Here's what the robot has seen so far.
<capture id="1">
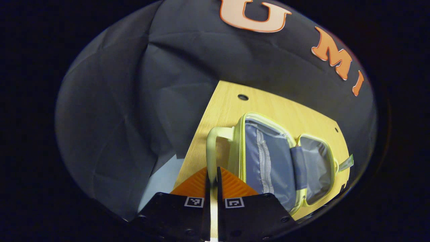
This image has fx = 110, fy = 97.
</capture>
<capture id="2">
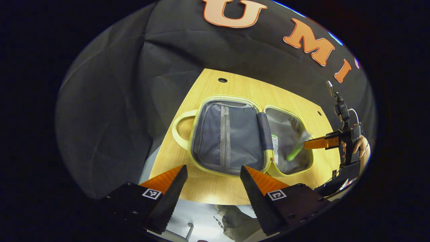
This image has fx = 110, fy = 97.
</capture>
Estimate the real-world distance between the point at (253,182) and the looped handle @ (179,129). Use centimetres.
Approximately 28.4 centimeters.
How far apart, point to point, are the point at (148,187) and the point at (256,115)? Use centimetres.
It comes to 36.4 centimeters.
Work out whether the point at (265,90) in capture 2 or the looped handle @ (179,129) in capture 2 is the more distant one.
It would be the point at (265,90) in capture 2.
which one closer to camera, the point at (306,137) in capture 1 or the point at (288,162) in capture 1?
The point at (288,162) in capture 1 is nearer the lens.
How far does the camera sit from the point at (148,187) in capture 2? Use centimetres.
The point at (148,187) in capture 2 sits about 7.2 centimeters away.
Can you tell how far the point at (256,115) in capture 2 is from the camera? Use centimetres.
Its depth is about 35.2 centimeters.
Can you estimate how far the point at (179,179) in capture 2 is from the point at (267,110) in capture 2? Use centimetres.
That's roughly 40.0 centimeters.
